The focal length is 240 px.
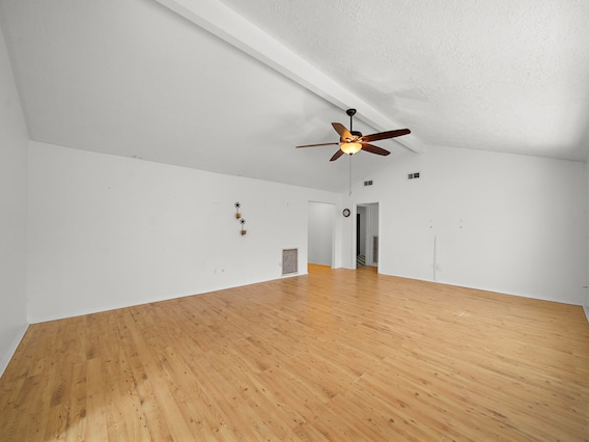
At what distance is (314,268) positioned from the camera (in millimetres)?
7608

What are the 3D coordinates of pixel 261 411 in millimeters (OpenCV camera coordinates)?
(-229, 1361, 1690)

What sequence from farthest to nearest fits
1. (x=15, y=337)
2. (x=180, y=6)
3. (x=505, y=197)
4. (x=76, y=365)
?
(x=505, y=197), (x=15, y=337), (x=76, y=365), (x=180, y=6)

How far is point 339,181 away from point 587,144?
14.9 feet

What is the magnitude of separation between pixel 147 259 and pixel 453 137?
242 inches

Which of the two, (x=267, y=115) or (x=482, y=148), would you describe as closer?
(x=267, y=115)

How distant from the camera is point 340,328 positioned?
3.06 metres

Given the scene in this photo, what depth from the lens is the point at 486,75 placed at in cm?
227

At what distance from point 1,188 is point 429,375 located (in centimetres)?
435

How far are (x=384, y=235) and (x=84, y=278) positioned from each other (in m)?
6.34

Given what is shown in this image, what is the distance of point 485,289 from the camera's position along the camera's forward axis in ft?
16.0

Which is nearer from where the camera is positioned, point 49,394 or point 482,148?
point 49,394

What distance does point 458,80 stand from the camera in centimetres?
248

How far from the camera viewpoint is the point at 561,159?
4139 millimetres

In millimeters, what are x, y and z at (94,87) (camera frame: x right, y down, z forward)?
(-2227, -1491, 2703)

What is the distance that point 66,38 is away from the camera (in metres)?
2.17

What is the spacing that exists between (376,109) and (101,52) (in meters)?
3.53

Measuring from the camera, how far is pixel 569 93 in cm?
220

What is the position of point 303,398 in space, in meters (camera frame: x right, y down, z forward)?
(0.07, 1.37, 1.81)

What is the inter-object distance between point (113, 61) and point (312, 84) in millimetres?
2094

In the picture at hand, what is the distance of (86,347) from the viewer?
268cm

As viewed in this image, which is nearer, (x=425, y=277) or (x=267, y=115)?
(x=267, y=115)

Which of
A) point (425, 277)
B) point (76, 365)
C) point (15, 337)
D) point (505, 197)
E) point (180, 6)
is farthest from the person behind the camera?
point (425, 277)
